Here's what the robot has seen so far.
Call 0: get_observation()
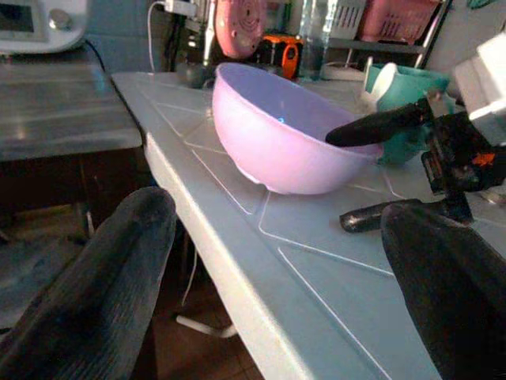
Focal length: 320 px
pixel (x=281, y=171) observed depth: 21.8 centimetres
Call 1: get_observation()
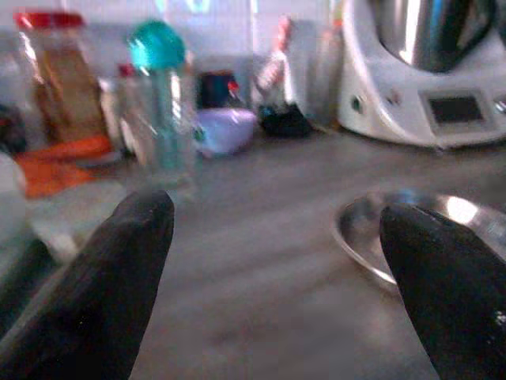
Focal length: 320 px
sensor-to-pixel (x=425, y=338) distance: 7.6 centimetres
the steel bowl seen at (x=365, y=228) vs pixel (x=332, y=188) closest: the steel bowl seen at (x=365, y=228)
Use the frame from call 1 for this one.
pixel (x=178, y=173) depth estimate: 38.1 centimetres
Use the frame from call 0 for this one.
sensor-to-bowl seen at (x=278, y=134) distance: 19.7 centimetres
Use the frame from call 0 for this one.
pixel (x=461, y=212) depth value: 19.9 centimetres
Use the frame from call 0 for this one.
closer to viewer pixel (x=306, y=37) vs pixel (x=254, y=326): pixel (x=254, y=326)
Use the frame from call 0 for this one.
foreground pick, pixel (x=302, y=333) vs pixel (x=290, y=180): pixel (x=302, y=333)
